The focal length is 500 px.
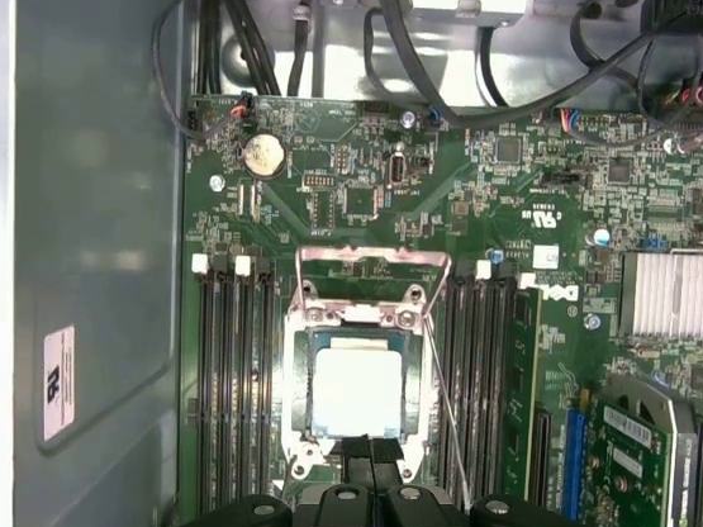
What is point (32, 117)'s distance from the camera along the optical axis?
12.6 centimetres

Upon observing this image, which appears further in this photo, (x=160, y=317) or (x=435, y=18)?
(x=160, y=317)

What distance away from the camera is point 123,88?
0.599 ft

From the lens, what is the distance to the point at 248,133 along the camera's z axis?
0.254m

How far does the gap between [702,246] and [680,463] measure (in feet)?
0.400

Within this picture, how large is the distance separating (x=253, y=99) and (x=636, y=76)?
0.656 feet

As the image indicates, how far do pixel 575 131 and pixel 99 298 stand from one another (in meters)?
0.222

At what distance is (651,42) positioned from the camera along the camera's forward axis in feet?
0.809

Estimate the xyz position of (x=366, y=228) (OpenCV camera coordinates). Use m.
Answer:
(0.008, -0.018, 0.258)

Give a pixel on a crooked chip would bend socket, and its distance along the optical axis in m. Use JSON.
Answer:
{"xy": [359, 390], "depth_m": 0.254}

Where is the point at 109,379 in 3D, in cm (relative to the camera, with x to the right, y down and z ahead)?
(-8.9, 4.3, 18.1)

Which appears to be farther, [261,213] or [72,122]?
[261,213]

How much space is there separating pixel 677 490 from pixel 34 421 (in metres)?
0.228

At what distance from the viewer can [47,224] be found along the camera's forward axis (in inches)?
5.36

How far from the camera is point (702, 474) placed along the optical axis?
0.873 ft

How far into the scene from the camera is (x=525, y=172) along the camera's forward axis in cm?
26.0

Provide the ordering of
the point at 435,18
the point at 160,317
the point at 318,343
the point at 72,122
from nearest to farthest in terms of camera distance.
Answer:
the point at 72,122, the point at 435,18, the point at 160,317, the point at 318,343

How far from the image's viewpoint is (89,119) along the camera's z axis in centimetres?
15.8
